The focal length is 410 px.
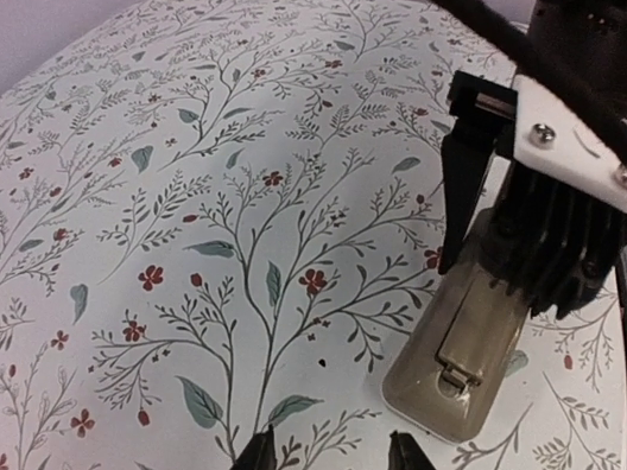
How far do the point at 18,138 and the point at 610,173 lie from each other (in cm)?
47.8

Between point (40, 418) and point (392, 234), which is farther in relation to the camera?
point (392, 234)

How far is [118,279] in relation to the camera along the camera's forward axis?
0.739ft

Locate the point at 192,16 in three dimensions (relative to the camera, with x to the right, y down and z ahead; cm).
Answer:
(-17.9, -32.1, 52.0)

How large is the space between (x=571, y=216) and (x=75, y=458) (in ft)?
0.74

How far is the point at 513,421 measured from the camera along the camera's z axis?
16.1 centimetres

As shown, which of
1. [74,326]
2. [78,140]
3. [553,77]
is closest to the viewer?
[553,77]

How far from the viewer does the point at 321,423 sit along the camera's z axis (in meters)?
0.17

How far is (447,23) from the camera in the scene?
0.47 metres

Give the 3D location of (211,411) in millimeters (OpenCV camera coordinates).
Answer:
(-48, 82, 174)

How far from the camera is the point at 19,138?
0.35 m

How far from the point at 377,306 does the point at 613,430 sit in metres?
0.14

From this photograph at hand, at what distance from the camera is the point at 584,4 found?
0.12 metres

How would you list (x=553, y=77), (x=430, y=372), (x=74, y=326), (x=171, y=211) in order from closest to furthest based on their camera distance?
(x=553, y=77) < (x=430, y=372) < (x=74, y=326) < (x=171, y=211)

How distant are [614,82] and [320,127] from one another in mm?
223

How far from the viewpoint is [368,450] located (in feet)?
0.53

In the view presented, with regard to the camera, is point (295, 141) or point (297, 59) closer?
point (295, 141)

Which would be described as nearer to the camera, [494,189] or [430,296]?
[430,296]

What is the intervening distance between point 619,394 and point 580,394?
0.03 metres

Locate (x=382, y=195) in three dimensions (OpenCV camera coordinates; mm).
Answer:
(45, -26, 261)

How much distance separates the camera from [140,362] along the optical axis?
19.1 centimetres

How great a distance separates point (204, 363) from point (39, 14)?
0.60 metres

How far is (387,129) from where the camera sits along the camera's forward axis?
30.6cm
